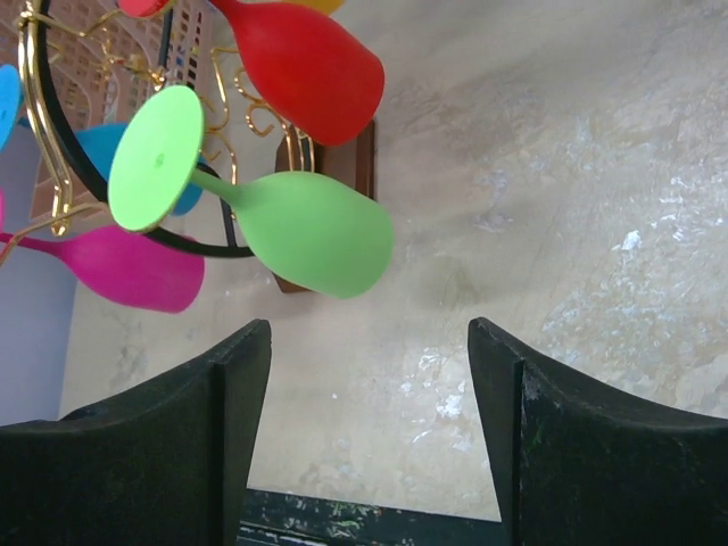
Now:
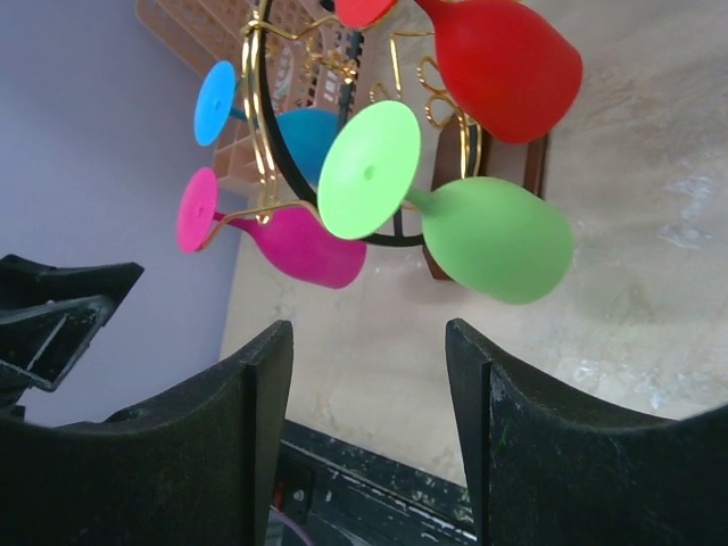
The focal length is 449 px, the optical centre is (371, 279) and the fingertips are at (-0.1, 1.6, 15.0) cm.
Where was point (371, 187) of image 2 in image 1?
[161, 173]
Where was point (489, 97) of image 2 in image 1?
[296, 95]
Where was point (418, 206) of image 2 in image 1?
[227, 200]
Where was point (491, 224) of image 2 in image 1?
[305, 212]
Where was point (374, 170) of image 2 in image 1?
[164, 157]
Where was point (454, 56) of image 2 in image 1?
[255, 55]
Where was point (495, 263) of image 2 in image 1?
[314, 251]
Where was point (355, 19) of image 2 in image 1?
[134, 10]
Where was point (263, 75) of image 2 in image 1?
[45, 75]
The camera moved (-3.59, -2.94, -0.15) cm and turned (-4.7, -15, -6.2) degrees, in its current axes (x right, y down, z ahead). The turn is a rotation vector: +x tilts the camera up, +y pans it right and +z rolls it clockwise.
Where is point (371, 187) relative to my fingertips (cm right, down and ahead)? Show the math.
Match in image 1: (161, 173)
Lens distortion: small
Corrected for the turn = (161, 173) rotated by (4.7, 15, 6.2) degrees = (301, 128)
Shift in x = 301 − 371 = -70 px
Pixels from centre = 301 − 371 = -70 px
Depth = (focal length × move right − pixels from centre × move ahead) ÷ shift = (449 × (-3.59) − (-70) × (-0.15)) ÷ (-70) = (-1611.91 − 10.5) ÷ (-70) = -1622.41 ÷ (-70) = 23.2 cm
Right of the camera = (x − centre x) × depth ÷ focal length = (371 − 371) × 23.2 ÷ 449 = 0.0 cm
Down from the camera = (y − centre y) × depth ÷ focal length = (187 − 279) × 23.2 ÷ 449 = -4.8 cm
Offset = (right, down, depth) − fingertips = (0.0, -4.8, 23.2) − (-0.1, 1.6, 15.0) = (0.1, -6.4, 8.2) cm
Between the fingers? no
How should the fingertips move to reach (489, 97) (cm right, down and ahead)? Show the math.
Match in image 1: (296, 95)
Lens distortion: small
Corrected for the turn = (296, 95) rotated by (4.7, 15, 6.2) degrees = (437, 50)
Shift in x = 437 − 489 = -52 px
Pixels from centre = 437 − 371 = 66 px
Depth = (focal length × move right − pixels from centre × move ahead) ÷ shift = (449 × (-3.59) − 66 × (-0.15)) ÷ (-52) = (-1611.91 − (-9.9)) ÷ (-52) = -1602.01 ÷ (-52) = 30.8 cm
Right of the camera ≈ 8.2 cm
Down from the camera ≈ -12.6 cm
Offset = (right, down, depth) − fingertips = (8.2, -12.6, 30.8) − (-0.1, 1.6, 15.0) = (8.3, -14.2, 15.8) cm
Between the fingers? no
